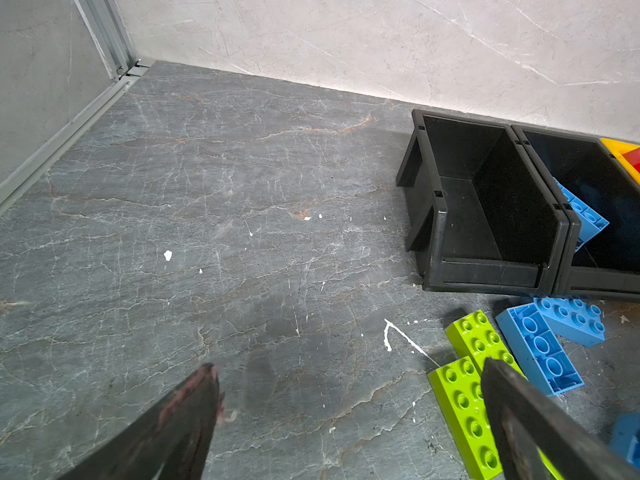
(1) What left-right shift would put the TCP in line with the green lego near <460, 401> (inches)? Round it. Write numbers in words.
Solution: Right: three inches
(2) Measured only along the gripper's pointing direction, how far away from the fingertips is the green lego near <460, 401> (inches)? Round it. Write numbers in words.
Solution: Two inches
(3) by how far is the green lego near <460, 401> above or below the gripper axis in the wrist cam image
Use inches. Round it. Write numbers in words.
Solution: Down: four inches
